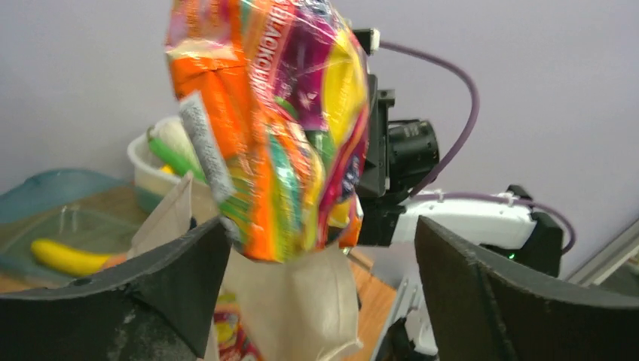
**Tell me the distance between the camera and pixel <512, 303>. Answer in m. Digits only.**
0.073

**Give the depth of pixel <395, 16> relative to the camera. Answer in m. Digits only.**
0.698

**How do pixel <145, 135> and pixel <301, 274> compare, which is closer to the camera?**
pixel <301, 274>

**Let me know the depth of pixel <281, 296>. Answer in m. Digits only.**
0.545

**distance pixel <395, 16> and pixel <386, 91>
Answer in m. Digits only.**
0.508

**Which one is closer up, pixel <386, 91> or pixel <298, 48>?**
pixel <298, 48>

